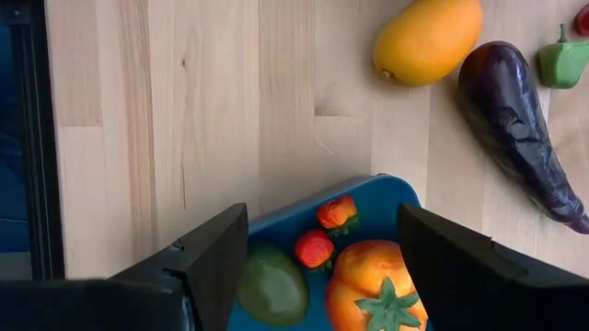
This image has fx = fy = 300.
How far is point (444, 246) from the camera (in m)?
0.08
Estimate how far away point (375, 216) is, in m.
0.25
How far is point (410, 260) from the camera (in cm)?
9.6
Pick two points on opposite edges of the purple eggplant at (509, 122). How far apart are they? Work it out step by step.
Physical span ≈ 13.3 cm
Edge pixels: (480, 46), (542, 209)
Apparent span = sqrt((542 - 480)^2 + (209 - 46)^2) = 174 px
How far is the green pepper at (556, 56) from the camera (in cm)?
20.6
